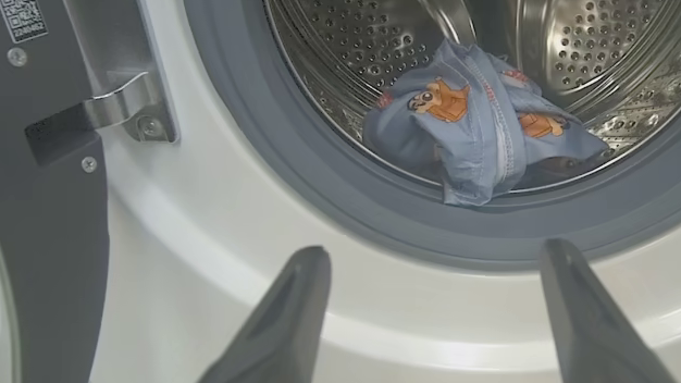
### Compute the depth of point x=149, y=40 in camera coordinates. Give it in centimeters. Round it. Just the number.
30

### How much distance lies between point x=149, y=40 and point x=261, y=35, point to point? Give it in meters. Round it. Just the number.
0.06

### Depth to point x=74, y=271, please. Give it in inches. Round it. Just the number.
11

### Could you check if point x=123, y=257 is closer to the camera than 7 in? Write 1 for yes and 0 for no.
0

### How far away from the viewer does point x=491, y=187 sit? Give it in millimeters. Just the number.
368

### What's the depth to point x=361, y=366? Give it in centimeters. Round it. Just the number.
40

